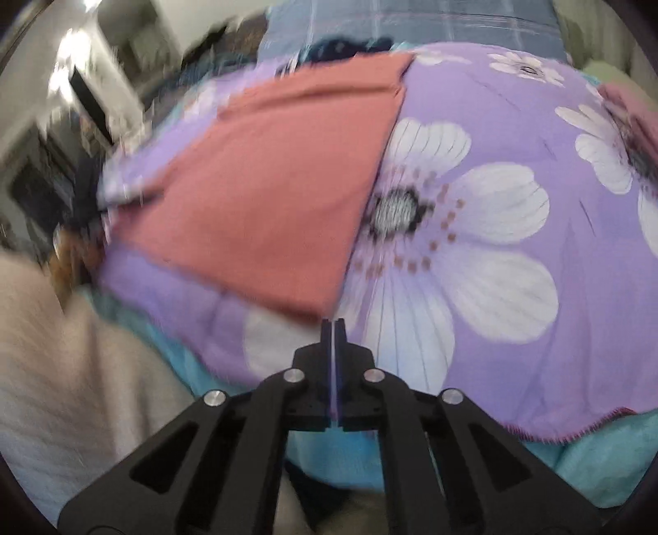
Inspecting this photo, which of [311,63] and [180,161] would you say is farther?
[311,63]

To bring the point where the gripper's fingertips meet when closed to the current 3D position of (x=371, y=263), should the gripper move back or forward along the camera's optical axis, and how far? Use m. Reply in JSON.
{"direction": "forward", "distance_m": 0.046}

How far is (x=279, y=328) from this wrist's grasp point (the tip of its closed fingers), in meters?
0.056

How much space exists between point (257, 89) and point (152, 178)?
312 millimetres

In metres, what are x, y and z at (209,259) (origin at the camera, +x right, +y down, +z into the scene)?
(-0.112, -0.003, 0.217)

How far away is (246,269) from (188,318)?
0.231ft

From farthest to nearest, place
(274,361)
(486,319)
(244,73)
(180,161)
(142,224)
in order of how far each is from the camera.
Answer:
(244,73)
(180,161)
(142,224)
(274,361)
(486,319)

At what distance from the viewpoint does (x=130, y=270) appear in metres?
0.256

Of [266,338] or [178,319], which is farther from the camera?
[178,319]

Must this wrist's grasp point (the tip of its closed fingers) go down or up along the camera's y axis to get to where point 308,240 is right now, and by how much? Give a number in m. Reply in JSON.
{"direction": "up", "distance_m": 0.053}

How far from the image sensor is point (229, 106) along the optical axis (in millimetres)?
444

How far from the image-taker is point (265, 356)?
163 mm

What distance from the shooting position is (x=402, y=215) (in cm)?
18.6

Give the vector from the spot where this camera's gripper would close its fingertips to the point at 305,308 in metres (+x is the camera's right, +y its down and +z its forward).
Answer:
(-0.018, -0.005, 0.041)

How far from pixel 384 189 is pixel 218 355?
19.0 centimetres

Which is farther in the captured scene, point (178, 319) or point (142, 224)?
point (142, 224)

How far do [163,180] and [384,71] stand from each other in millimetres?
423

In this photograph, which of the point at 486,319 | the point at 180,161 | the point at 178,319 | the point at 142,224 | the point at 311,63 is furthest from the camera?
the point at 311,63

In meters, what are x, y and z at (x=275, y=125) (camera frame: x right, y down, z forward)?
(-0.080, -0.199, 0.325)

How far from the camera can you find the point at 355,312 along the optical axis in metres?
0.162

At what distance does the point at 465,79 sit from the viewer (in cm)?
27.0

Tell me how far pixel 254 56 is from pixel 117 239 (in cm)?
133.1

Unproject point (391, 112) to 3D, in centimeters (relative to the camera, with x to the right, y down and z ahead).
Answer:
(7.2, -17.7, 25.6)

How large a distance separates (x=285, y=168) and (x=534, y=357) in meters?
0.274

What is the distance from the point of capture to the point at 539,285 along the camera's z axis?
123 mm

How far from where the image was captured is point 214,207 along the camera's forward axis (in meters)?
0.254

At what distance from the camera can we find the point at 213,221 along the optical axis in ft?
0.795
